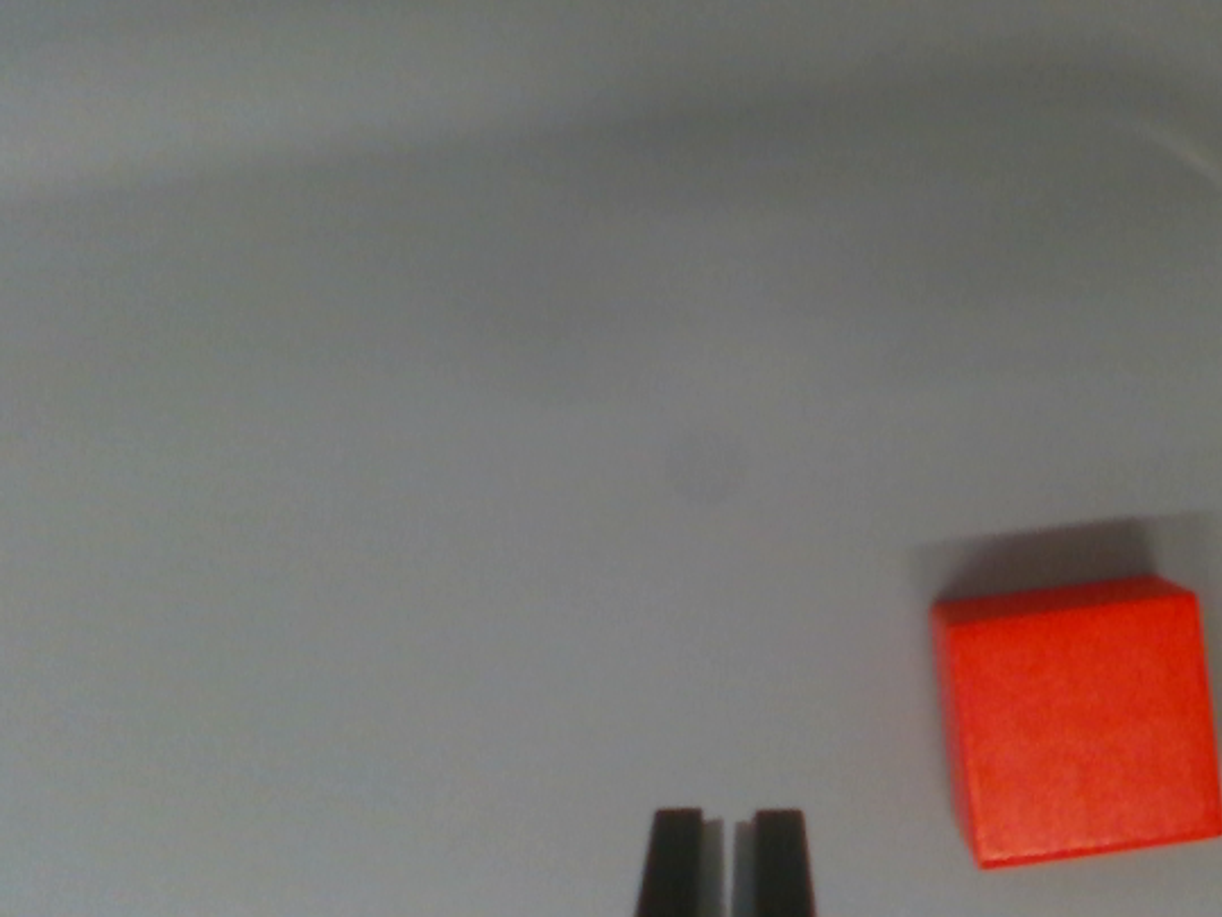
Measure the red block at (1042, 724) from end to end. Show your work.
Actual size ≈ 4.5 cm
Edge pixels: (946, 737), (1209, 704)
Apparent size = √((1209 - 946)² + (737 - 704)²) = 265 px
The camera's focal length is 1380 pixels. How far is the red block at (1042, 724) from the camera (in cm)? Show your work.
Depth = focal length · actual size / apparent size = 1380 · 4.5 / 265 = 23.4 cm
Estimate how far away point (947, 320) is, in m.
0.259
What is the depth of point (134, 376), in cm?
25.7
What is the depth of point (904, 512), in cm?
26.0
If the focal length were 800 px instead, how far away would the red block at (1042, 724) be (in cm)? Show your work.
Depth = focal length · actual size / apparent size = 800 · 4.5 / 265 = 13.6 cm
